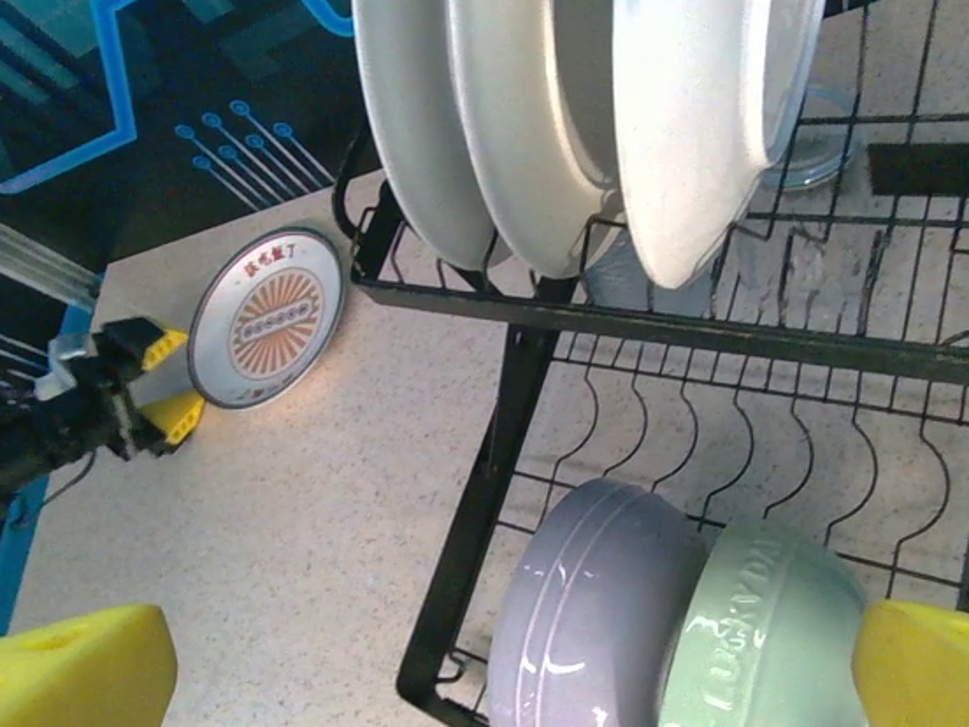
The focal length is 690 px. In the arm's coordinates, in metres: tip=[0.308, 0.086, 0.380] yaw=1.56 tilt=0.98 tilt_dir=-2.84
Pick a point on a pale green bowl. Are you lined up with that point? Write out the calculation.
Pale green bowl: pixel (762, 657)
Spot straight below the gripper: (736, 683)
Gap right in the picture ≈ 0.011 m
Gap up in the picture ≈ 0.008 m
Picture right, in the arm's axes = (cos(yaw), sin(yaw)) = (cos(1.56), sin(1.56)) = (0.011, 1.000)
Picture up, in the arm's axes = (-sin(yaw), cos(yaw)) = (-1.000, 0.011)
Move = gap right * picture right + gap up * picture up = 0.011 * (0.011, 1.000) + 0.008 * (-1.000, 0.011) = (-0.008, 0.011) m
New position = tip + move = (0.308, 0.086) + (-0.008, 0.011) = (0.300, 0.097) m
Distance to move = sqrt((-0.008)^2 + 0.011^2) = 0.014 m
Lined up (within 0.02 m)? 0.014 < 0.02, so yes
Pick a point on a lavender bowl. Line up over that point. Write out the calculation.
Lavender bowl: pixel (595, 648)
Spot straight below the gripper: (736, 683)
Gap right in the picture ≈ -0.057 m
Gap up in the picture ≈ 0.015 m
Picture right, in the arm's axes = (cos(yaw), sin(yaw)) = (cos(1.56), sin(1.56)) = (0.011, 1.000)
Picture up, in the arm's axes = (-sin(yaw), cos(yaw)) = (-1.000, 0.011)
Move = gap right * picture right + gap up * picture up = -0.057 * (0.011, 1.000) + 0.015 * (-1.000, 0.011) = (-0.016, -0.057) m
New position = tip + move = (0.308, 0.086) + (-0.016, -0.057) = (0.292, 0.029) m
Distance to move = sqrt((-0.016)^2 + (-0.057)^2) = 0.059 m
Lined up to begin with (within 0.02 m)? 0.059 >= 0.02, so no
